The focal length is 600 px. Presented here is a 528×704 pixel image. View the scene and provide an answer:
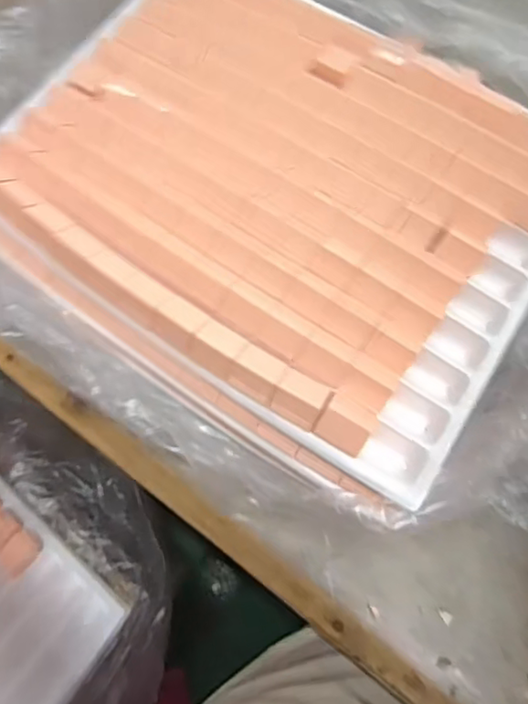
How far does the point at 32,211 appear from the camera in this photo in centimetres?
39.7

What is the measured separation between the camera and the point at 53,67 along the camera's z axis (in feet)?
1.468

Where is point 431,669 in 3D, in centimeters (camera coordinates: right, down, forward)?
(10.8, 20.6, 43.6)

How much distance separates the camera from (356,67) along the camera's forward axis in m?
0.454

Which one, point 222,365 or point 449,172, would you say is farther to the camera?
point 449,172

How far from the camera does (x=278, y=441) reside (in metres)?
0.399

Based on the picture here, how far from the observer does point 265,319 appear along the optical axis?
0.384 metres

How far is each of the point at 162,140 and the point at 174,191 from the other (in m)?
0.043

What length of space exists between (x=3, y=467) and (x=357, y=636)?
1.328 ft

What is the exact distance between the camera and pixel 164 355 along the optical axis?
0.405 meters

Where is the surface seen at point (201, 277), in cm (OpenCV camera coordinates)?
(-4.3, -5.2, 39.2)

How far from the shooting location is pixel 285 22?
1.518ft

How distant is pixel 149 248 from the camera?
0.401 metres

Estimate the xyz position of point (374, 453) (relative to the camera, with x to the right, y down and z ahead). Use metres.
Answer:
(0.066, 0.059, 0.388)

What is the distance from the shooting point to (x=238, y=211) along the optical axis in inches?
16.19

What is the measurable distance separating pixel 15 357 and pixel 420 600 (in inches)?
13.43

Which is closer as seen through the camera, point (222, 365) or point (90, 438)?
point (222, 365)

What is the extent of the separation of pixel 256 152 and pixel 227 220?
0.058 m

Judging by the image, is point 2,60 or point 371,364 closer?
point 371,364

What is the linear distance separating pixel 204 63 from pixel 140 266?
0.603ft

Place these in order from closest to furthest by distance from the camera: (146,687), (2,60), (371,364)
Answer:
(371,364) → (2,60) → (146,687)

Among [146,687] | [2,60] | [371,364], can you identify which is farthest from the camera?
[146,687]

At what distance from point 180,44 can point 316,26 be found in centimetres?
11.1
